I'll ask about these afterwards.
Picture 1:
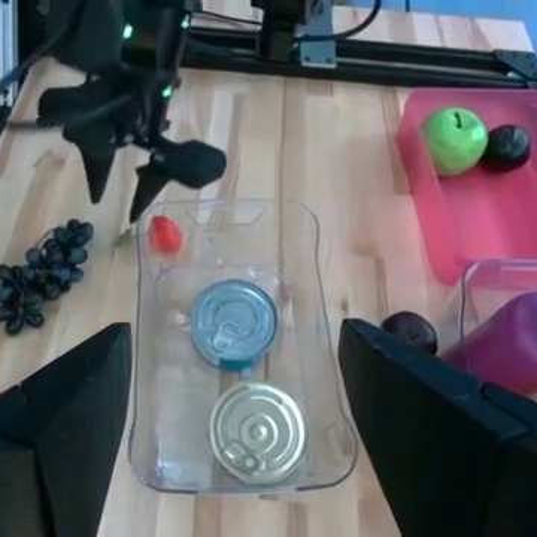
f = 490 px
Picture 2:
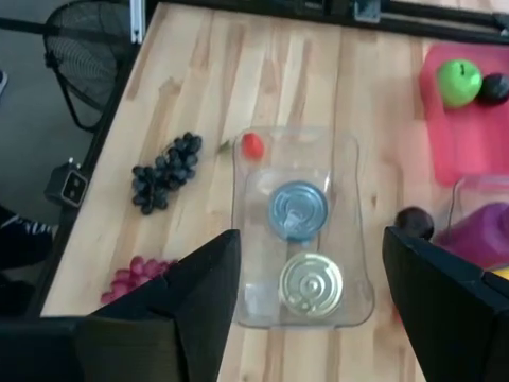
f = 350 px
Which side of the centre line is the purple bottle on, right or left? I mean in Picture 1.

right

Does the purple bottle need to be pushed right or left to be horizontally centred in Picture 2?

left

